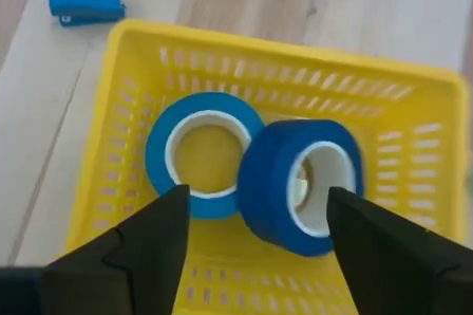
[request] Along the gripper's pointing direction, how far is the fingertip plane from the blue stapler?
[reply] Close to 0.101 meters.
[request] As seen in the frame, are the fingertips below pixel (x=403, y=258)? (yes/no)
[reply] No.
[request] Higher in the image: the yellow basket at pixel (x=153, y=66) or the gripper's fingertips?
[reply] The yellow basket at pixel (x=153, y=66) is higher in the image.
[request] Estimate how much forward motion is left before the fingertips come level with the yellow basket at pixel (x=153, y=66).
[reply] About 0.064 meters, forward only.
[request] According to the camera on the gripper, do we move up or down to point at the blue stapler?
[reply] It's up.
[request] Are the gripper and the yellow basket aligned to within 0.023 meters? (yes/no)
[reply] No.
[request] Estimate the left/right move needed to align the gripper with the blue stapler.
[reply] 0.087 meters left, roughly.
